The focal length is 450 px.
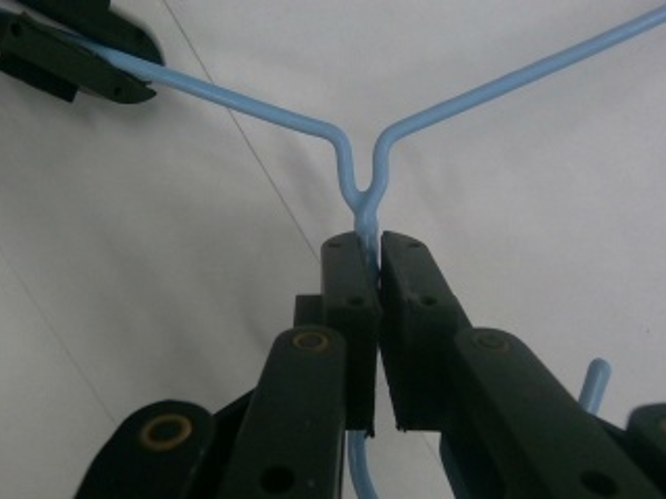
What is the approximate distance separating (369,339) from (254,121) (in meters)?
0.098

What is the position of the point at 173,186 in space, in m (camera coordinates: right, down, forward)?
(-0.053, -0.021, 0.150)

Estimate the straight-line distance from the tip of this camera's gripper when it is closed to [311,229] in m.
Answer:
0.045

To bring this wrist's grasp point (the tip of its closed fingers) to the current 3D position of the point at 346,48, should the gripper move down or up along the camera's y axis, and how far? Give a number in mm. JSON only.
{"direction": "up", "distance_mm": 72}

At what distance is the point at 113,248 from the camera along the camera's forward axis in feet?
0.499

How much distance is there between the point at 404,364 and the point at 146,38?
0.118 meters

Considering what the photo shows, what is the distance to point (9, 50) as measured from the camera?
10.9 centimetres

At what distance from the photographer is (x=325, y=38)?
0.147 meters

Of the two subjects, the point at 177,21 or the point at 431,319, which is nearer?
the point at 431,319

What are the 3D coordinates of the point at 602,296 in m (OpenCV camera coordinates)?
(0.094, 0.016, 0.159)

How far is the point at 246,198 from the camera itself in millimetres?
152

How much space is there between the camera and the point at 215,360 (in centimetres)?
15.7

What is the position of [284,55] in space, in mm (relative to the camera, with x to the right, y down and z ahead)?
(-16, -63, 147)

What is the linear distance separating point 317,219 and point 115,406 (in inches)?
3.82

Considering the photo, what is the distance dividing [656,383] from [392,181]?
0.396 ft

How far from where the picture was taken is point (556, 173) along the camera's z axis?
15.4 cm

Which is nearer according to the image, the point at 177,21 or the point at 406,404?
the point at 406,404

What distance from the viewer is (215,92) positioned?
0.447ft

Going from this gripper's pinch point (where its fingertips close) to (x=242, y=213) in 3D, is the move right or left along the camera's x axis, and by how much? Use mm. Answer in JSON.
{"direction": "left", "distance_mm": 38}

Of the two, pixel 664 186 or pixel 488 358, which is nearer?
pixel 488 358

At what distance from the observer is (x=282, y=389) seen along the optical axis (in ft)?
0.196

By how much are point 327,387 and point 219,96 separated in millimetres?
106

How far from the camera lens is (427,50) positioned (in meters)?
0.148

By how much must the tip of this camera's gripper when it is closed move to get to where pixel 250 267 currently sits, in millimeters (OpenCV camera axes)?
(-36, 0, 42)

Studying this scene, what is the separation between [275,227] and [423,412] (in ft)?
0.295
